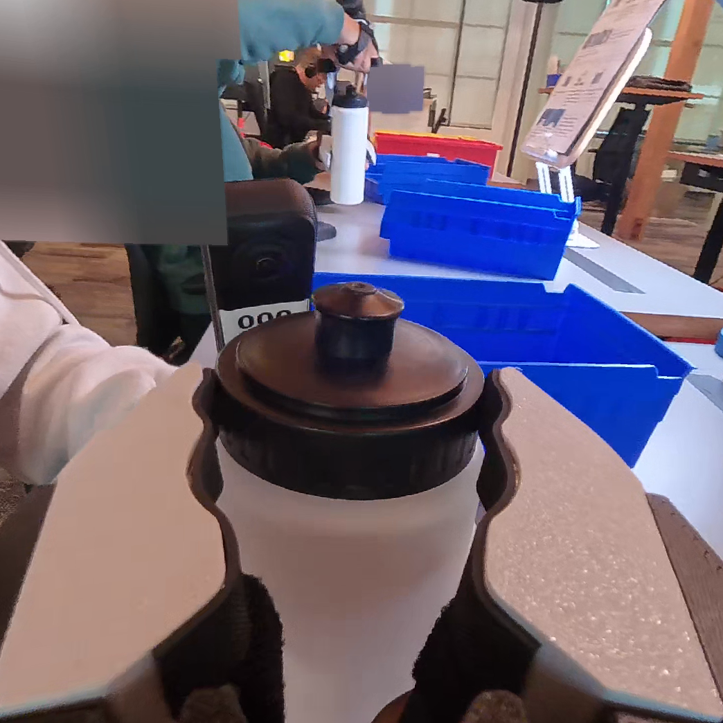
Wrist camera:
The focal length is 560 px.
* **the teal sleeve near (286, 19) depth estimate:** 0.663 metres.
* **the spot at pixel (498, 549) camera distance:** 0.078 metres.
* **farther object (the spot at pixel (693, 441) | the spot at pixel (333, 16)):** The spot at pixel (333, 16).
